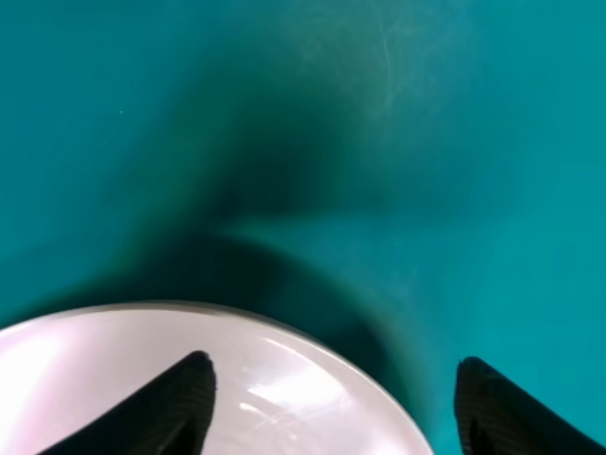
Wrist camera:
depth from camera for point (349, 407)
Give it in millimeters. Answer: 137
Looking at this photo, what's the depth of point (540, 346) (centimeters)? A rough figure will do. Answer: 14
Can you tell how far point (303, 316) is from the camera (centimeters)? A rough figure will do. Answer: 14
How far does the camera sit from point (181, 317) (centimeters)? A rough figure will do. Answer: 12
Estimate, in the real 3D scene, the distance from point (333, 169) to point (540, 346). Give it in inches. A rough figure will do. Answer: 4
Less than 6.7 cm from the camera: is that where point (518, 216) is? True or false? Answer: False
